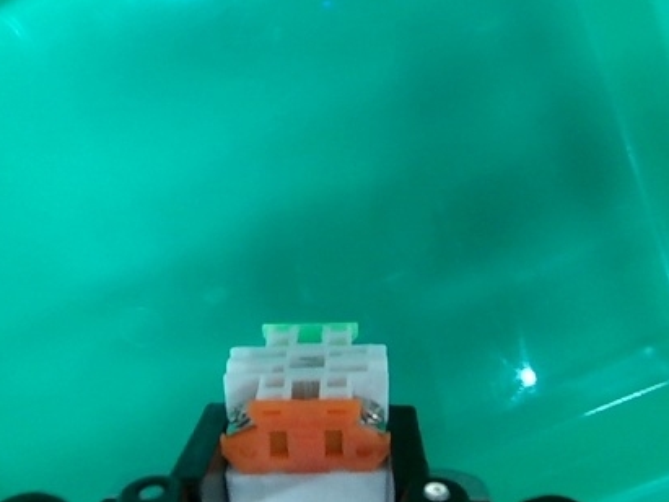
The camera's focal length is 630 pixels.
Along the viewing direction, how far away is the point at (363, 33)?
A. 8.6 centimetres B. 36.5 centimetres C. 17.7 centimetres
C

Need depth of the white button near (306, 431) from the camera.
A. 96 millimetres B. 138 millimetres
B

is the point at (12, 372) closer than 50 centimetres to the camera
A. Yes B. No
A

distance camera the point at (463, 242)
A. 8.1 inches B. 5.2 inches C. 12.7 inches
A

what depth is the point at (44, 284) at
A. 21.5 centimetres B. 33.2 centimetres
A

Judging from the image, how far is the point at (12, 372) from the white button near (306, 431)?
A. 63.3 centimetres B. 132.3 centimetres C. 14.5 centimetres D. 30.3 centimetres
C

